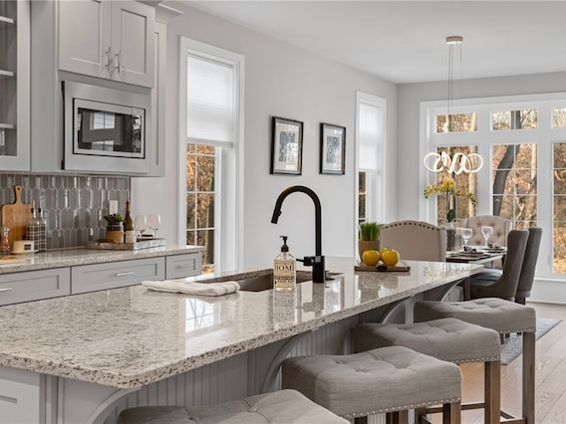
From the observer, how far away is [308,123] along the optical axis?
674cm

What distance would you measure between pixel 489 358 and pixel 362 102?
5578mm

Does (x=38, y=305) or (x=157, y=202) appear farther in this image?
(x=157, y=202)

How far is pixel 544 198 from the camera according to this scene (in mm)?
7845

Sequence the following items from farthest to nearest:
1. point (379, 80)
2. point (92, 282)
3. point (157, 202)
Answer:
point (379, 80) > point (157, 202) > point (92, 282)

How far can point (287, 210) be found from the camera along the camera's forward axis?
639 cm

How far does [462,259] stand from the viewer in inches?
213

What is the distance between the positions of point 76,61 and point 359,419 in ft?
8.66

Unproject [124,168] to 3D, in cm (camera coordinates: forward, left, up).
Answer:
(417, 98, 27)

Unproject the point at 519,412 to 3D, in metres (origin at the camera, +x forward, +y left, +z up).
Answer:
(3.79, -1.35, -1.14)

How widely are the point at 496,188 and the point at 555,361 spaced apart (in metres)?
3.57

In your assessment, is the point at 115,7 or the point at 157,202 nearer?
the point at 115,7

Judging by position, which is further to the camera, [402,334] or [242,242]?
[242,242]

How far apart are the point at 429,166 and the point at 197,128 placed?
4082 millimetres

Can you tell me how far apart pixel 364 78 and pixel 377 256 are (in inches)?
202

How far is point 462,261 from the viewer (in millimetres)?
5412

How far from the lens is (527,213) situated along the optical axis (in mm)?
7980

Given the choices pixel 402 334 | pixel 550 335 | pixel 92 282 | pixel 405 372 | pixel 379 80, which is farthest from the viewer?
pixel 379 80

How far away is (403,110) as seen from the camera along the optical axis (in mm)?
8708

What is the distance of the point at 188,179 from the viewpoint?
211 inches

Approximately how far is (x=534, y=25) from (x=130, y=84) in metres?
3.49

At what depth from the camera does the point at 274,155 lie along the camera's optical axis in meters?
6.15

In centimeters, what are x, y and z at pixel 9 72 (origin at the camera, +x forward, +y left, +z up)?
(365, 148, 76)
